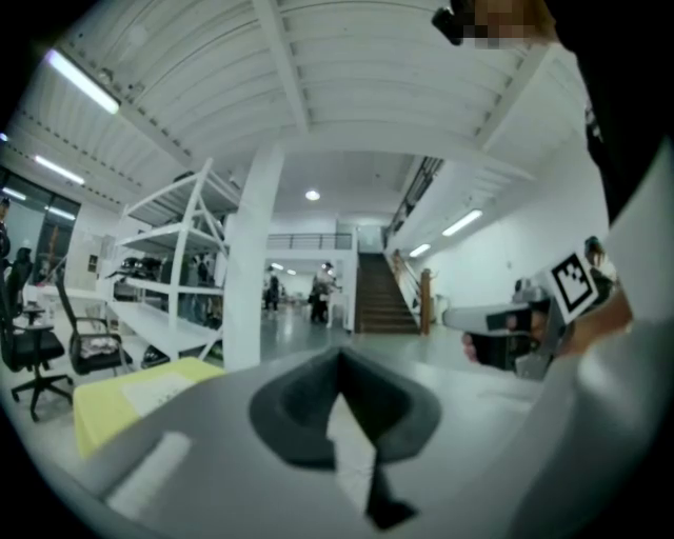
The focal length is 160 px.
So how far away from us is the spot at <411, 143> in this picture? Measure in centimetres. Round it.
132 centimetres from the camera.
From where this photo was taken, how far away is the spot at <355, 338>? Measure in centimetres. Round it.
Roughly 265 centimetres.
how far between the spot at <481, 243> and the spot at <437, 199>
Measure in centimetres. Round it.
Looks like 153 centimetres.
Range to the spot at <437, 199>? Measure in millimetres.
It's 2478 millimetres away.
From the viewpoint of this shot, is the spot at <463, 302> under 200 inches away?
Yep.
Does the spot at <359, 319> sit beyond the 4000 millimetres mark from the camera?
Nope.
